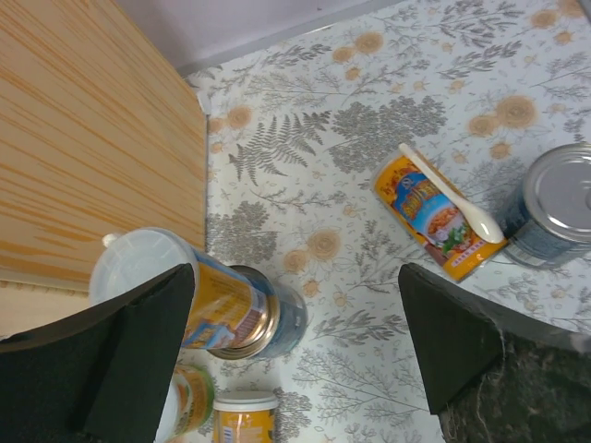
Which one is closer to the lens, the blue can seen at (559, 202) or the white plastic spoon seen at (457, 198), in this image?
the blue can
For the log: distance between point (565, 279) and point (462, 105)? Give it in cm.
around 23.3 cm
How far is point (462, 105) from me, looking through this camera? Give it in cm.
around 45.2 cm
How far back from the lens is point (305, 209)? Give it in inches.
around 18.2 in
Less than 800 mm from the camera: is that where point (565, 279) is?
yes
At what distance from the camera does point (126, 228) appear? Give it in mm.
around 336 mm
